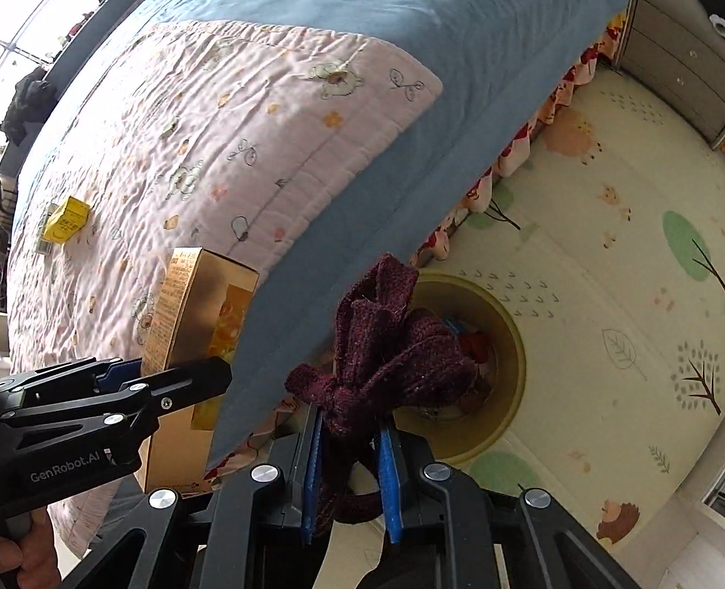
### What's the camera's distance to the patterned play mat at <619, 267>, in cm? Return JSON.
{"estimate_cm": 59.9}

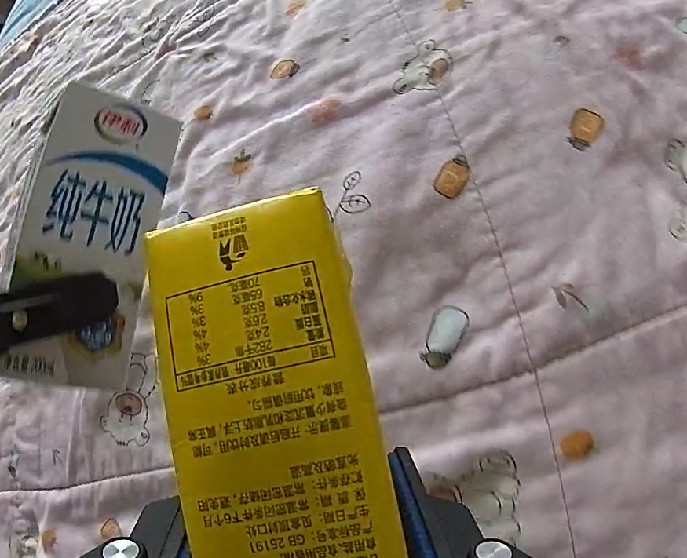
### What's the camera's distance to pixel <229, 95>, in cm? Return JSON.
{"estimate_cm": 30.5}

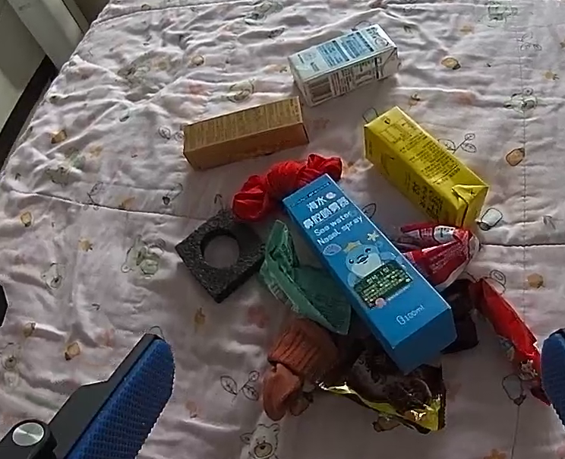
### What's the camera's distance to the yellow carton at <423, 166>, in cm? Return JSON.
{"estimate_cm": 37.2}

